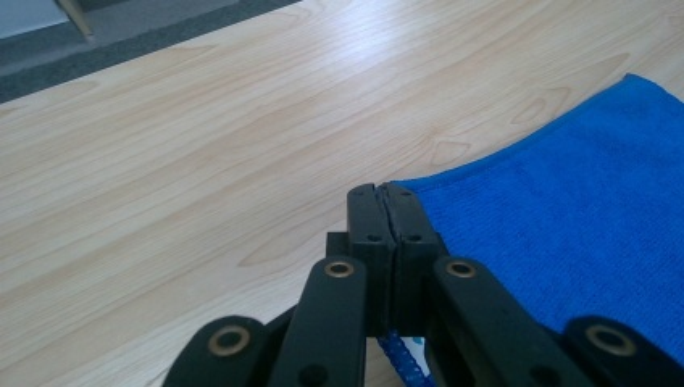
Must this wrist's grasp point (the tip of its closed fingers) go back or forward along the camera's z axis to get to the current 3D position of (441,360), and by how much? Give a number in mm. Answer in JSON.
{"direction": "back", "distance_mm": 43}

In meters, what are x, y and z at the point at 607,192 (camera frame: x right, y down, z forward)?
(0.158, -0.001, 0.207)

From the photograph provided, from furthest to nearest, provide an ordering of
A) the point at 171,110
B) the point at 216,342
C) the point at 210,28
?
1. the point at 210,28
2. the point at 171,110
3. the point at 216,342

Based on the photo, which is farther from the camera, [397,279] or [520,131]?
[520,131]

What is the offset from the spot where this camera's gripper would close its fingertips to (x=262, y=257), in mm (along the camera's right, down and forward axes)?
(-52, 26, 70)

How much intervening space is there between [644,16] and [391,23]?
21.9cm

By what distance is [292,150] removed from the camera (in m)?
0.22

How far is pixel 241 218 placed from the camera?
19.4cm

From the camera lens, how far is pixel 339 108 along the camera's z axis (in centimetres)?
23.6

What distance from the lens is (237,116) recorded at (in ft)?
0.75

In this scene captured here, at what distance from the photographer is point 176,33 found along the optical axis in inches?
44.24

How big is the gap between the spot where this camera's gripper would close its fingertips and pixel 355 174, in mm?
99

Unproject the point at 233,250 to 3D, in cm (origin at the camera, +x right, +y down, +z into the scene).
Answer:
(-5.8, 3.0, 18.4)

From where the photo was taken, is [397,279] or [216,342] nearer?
[216,342]

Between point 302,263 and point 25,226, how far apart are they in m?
0.15

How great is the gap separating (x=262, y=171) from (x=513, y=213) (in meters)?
0.15

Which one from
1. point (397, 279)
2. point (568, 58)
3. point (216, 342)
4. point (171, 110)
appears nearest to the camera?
point (216, 342)

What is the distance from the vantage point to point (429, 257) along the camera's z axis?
8.0 cm

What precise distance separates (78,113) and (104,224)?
89 millimetres

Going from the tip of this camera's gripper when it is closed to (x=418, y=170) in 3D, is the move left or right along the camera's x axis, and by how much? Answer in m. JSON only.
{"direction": "right", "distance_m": 0.037}

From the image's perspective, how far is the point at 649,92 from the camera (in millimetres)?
250

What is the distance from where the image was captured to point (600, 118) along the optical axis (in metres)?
0.24

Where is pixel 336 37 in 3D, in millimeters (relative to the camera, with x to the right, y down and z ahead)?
(-5, -121, 271)

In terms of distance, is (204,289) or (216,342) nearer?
(216,342)

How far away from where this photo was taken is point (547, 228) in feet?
0.64

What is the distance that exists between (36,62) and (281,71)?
1220mm

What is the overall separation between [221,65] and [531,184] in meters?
0.22
